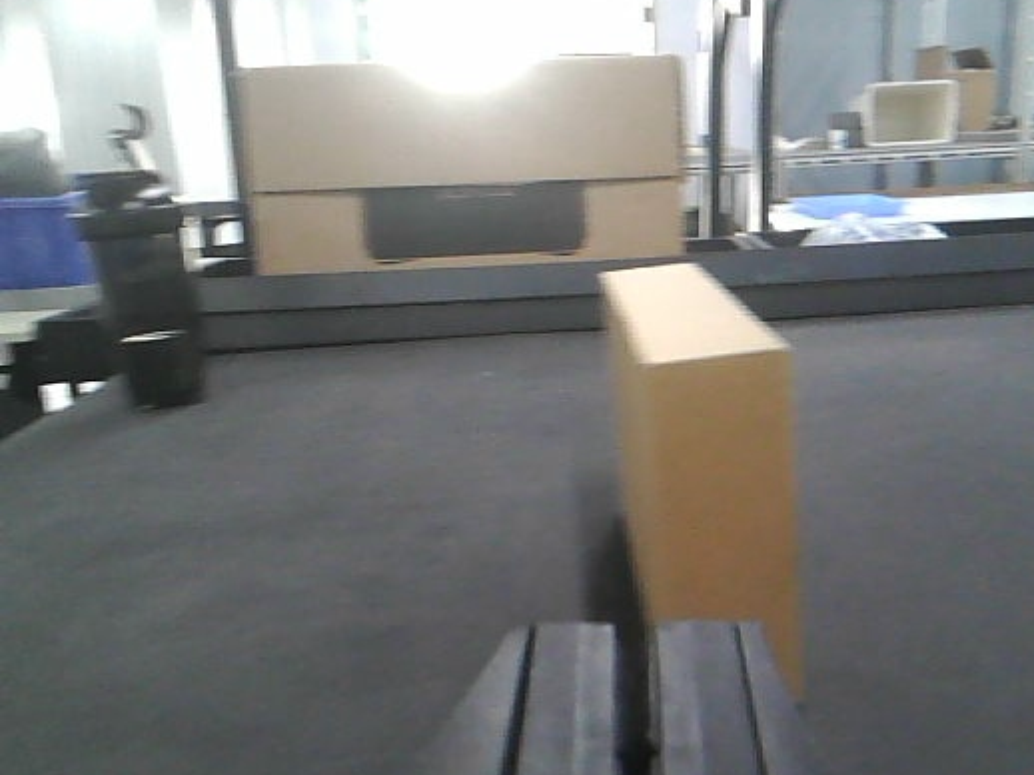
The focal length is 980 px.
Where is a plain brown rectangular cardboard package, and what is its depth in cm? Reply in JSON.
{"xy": [334, 134], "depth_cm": 103.0}
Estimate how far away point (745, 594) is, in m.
0.365
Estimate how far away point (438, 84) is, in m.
1.025
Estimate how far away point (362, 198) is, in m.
1.050
